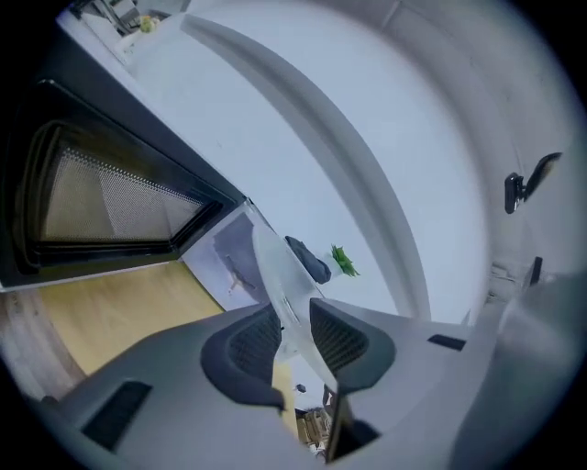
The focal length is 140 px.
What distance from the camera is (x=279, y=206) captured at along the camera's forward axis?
0.626 metres

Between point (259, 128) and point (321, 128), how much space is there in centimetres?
30.2

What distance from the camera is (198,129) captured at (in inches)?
21.61

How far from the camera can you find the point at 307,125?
22.28 inches

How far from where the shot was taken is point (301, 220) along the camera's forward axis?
638 mm

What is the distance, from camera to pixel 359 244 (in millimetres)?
664

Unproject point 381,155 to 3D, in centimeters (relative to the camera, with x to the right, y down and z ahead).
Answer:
(35.1, -31.9, 45.9)

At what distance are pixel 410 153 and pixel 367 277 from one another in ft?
2.137

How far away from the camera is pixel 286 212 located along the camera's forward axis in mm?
631

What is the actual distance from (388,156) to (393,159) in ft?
0.080

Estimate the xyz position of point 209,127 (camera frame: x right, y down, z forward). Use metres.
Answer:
(-0.440, -0.564, 0.550)

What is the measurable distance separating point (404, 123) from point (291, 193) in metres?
0.638

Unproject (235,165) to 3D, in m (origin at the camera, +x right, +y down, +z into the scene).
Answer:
(-0.278, -0.329, 0.591)

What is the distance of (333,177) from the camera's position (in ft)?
2.002

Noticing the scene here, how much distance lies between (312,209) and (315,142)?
1.064 feet

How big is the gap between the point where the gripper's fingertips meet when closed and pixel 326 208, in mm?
570

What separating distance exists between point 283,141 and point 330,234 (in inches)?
19.50

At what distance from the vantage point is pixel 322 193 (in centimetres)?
62.1

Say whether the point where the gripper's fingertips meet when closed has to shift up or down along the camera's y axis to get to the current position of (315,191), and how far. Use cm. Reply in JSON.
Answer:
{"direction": "up", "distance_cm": 25.4}

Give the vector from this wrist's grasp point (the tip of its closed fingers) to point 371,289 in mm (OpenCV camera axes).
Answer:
(437, 264, 599)

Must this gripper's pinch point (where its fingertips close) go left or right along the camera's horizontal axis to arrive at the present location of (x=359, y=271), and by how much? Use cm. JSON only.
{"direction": "right", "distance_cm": 34.0}

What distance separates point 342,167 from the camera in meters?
0.603
